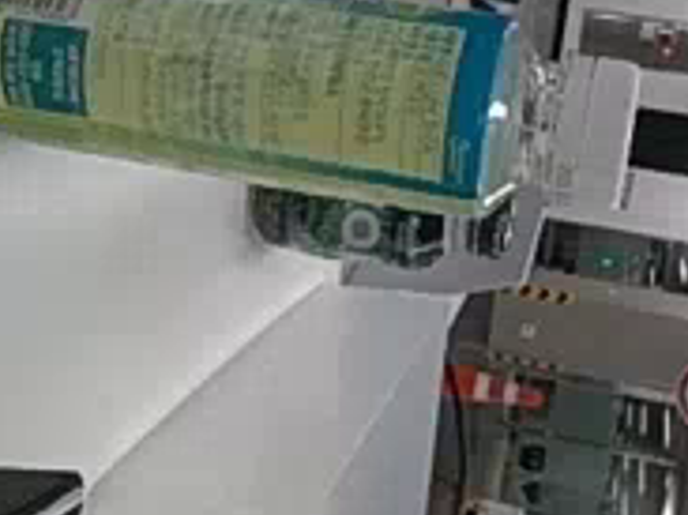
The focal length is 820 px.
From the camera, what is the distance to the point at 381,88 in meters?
0.21

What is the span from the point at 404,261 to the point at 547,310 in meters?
7.69

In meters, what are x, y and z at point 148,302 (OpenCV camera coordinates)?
(-0.080, 0.018, 0.361)

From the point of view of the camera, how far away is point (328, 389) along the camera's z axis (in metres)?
0.45

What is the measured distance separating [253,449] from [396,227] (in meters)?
0.12

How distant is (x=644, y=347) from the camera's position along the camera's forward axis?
7534 mm

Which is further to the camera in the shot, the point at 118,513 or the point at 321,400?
the point at 321,400

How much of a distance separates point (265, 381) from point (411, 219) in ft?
0.38

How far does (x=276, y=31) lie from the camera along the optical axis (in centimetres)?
21.4

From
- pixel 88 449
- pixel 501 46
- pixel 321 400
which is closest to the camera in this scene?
pixel 501 46

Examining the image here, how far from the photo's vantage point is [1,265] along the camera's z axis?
27.3 cm

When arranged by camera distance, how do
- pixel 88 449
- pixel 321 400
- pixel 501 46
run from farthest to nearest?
pixel 321 400
pixel 88 449
pixel 501 46

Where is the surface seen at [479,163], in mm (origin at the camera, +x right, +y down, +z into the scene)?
(36, -25, 211)

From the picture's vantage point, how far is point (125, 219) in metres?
0.33

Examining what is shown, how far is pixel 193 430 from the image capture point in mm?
395

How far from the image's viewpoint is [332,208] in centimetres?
42.2

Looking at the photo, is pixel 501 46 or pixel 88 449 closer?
pixel 501 46

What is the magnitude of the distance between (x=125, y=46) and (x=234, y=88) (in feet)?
0.10

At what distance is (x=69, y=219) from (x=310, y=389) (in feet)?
0.60

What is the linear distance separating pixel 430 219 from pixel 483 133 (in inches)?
7.98

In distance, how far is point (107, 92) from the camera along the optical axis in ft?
0.72

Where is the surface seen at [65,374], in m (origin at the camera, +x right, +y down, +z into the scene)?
(-0.098, 0.041, 0.318)
